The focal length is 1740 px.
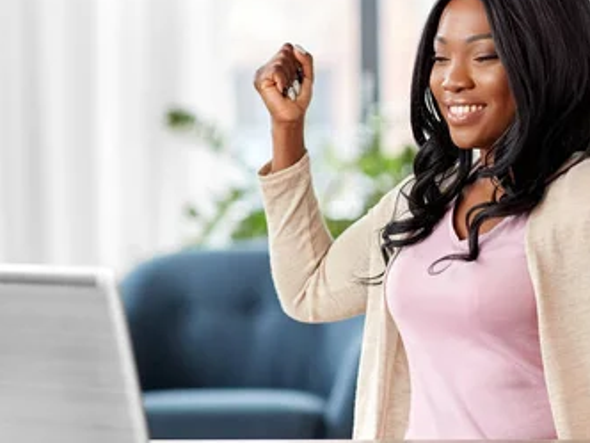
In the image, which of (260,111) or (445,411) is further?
(260,111)

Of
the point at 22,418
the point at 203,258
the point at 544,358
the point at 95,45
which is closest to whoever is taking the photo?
the point at 22,418

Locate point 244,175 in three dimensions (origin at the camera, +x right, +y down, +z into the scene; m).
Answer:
(-0.16, -0.15, 5.61)

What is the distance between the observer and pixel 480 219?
221 cm

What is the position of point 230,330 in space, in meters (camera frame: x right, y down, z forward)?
(-0.17, 0.29, 4.72)

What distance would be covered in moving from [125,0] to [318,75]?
708mm

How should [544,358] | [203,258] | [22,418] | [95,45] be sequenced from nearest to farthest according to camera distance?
[22,418]
[544,358]
[203,258]
[95,45]

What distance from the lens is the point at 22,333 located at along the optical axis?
1.73 m

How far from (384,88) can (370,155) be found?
1.87ft

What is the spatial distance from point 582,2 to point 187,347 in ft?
8.79

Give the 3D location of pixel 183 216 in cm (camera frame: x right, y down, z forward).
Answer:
(-35, -2, 555)

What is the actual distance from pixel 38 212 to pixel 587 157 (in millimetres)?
3695

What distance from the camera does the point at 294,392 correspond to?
4612 millimetres

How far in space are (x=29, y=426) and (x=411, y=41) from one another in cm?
414

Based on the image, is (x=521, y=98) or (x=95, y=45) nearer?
(x=521, y=98)

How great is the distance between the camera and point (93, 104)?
565 centimetres

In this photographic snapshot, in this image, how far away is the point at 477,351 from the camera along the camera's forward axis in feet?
7.12

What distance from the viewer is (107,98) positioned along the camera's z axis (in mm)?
5593

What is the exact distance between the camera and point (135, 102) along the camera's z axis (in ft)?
18.3

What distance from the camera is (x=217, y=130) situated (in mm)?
5489

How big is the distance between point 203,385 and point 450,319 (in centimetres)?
260

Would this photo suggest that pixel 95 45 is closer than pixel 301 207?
No

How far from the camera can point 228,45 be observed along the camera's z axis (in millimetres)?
5625
